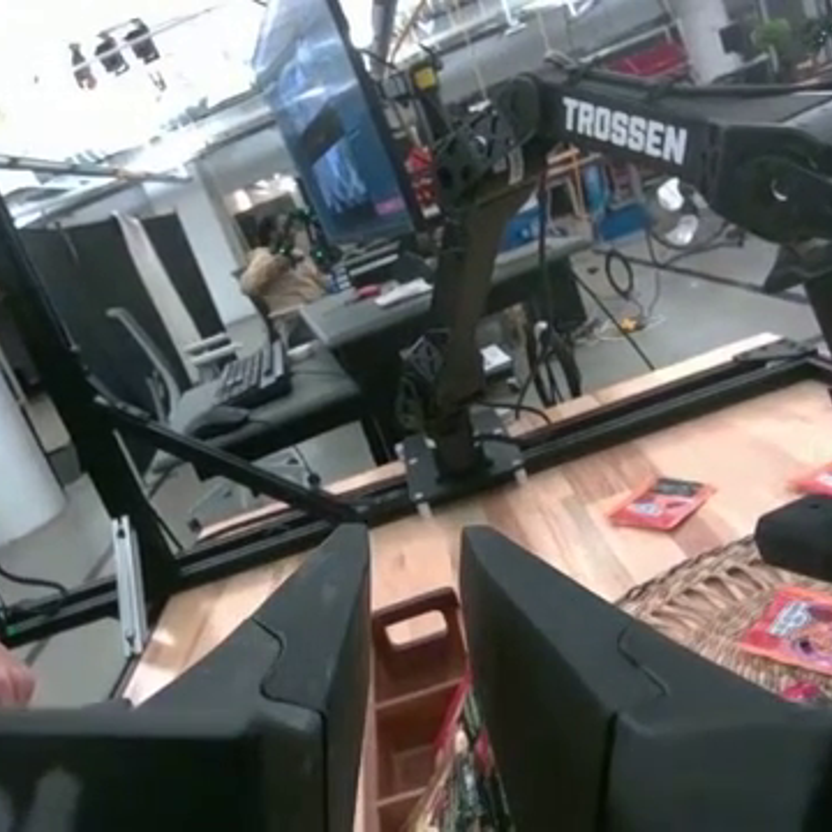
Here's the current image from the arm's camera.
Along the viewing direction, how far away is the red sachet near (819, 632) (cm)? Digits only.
43.3
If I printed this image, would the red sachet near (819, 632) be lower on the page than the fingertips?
yes
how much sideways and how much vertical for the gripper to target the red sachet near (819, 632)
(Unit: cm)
right 26.7; down 21.2
